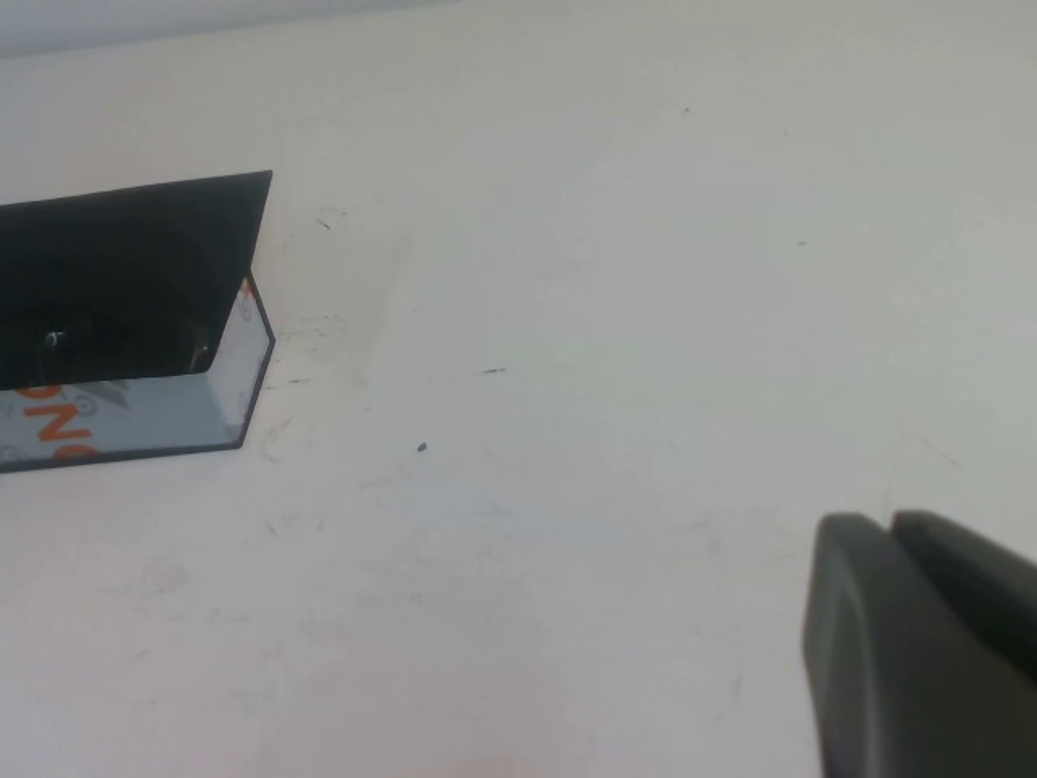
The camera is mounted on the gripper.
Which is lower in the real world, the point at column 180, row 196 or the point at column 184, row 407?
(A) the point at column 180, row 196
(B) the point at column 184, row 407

B

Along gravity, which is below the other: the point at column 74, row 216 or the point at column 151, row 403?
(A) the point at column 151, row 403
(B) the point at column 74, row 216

A

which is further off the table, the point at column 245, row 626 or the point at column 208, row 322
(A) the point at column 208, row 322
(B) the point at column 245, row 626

A

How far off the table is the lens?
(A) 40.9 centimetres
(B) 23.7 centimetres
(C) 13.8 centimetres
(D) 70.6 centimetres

B

